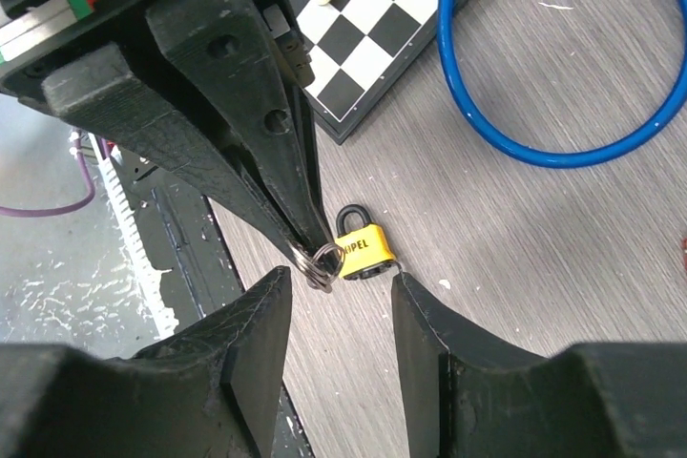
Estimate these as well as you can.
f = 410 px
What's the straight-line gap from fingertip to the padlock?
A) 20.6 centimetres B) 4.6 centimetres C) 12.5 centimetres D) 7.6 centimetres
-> A
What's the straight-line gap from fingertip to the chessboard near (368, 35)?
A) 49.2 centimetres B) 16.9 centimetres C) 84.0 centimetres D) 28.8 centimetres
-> D
